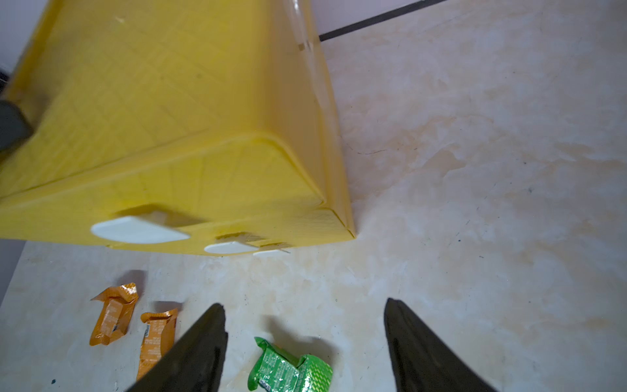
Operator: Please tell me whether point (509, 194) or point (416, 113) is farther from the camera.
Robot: Point (416, 113)
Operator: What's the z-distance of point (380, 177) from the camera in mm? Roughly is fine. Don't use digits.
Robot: Two hundred seventy-five millimetres
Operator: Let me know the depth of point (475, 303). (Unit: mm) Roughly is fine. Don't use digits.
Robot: Two hundred nine millimetres
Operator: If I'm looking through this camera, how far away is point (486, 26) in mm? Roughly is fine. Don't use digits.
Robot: Two hundred ninety-two millimetres
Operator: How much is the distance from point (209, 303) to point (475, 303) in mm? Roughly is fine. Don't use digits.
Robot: Three hundred seven millimetres
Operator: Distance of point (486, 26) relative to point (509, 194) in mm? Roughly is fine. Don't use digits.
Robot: Two hundred twenty millimetres
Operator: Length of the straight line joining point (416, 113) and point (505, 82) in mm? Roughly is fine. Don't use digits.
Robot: One hundred millimetres
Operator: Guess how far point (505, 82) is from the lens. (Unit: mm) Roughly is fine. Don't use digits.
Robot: Two hundred sixty-one millimetres
